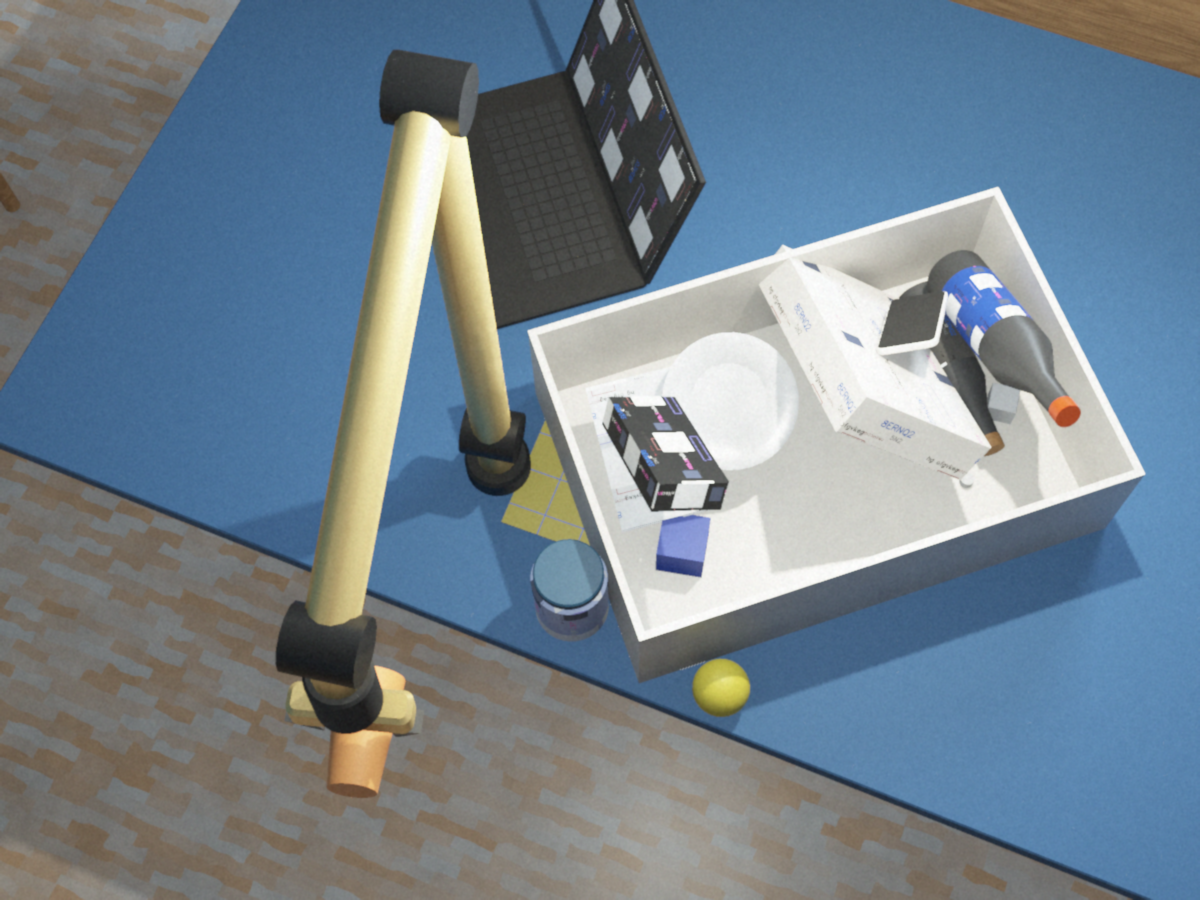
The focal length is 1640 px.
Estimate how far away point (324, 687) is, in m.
1.383
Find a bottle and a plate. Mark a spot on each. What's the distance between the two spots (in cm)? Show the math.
Bottle: at (1001, 332), depth ≈ 188.4 cm
Plate: at (736, 397), depth ≈ 195.5 cm
Offset in the image plane ≈ 30.7 cm
Depth offset = 195.5 − 188.4 = 7.1 cm
Distance = √(offset in the image plane² + depth offset²) = √(30.7² + 7.1²) = 31.5 cm
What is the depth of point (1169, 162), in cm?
220.4
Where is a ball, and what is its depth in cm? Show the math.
Position in the image: (721, 688)
Edge pixels: (692, 688), (749, 688)
Size in the image = 749 − 692 = 57 px
Real size ≈ 6.5 cm
Depth = focal length × real size / size in the image = 1640 × 6.5 / 57 = 187.0 cm
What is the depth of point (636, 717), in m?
2.575
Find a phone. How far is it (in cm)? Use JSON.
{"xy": [912, 323], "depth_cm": 191.8}
